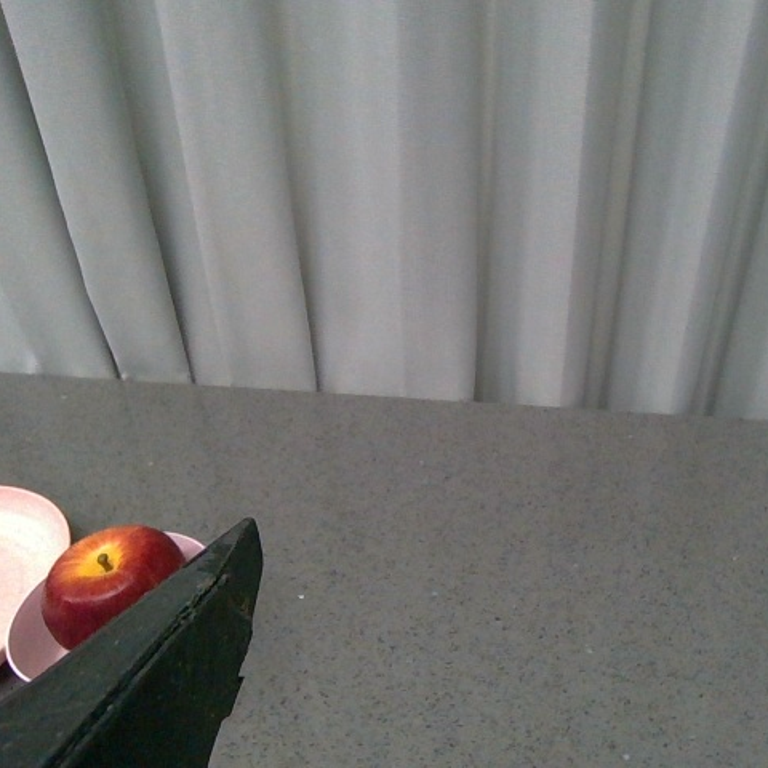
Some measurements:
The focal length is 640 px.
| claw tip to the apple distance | 33.5 centimetres |
